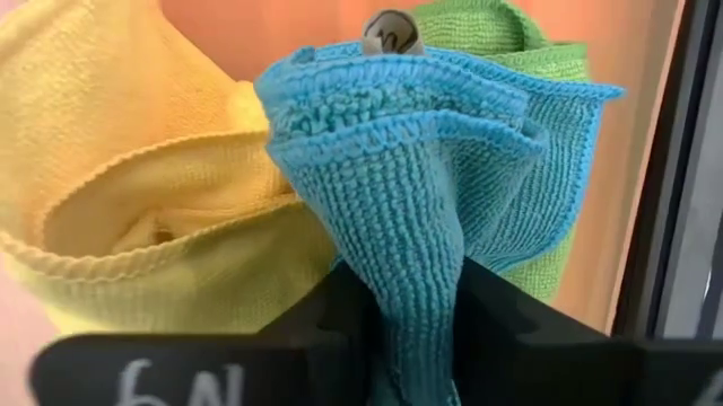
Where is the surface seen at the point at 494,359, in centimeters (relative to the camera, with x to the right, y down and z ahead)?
(2.3, 2.7, 6.4)

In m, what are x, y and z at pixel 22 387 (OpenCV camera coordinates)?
(-0.156, 0.084, 0.167)

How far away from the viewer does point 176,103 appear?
0.379ft

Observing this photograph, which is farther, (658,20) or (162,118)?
(658,20)

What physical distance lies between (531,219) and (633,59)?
13.1 centimetres

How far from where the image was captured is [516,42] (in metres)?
0.127

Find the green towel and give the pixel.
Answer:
(508, 68)

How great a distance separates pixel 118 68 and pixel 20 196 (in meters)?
0.042

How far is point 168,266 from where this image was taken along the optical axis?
88 mm

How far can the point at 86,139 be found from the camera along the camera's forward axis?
9.9cm

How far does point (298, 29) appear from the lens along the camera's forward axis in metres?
0.149

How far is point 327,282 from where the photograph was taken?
0.079 metres

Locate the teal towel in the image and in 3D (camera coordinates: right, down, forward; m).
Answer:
[418, 214], at (0.011, 0.002, 0.072)

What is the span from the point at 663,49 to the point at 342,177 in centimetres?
20.2

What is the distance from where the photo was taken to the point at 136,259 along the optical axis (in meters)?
0.084

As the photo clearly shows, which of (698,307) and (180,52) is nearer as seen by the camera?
(180,52)

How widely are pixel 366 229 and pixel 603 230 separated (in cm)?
18.2

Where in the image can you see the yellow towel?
(148, 203)

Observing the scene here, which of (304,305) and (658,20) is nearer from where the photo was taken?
(304,305)

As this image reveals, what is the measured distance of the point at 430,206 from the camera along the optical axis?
0.073 metres
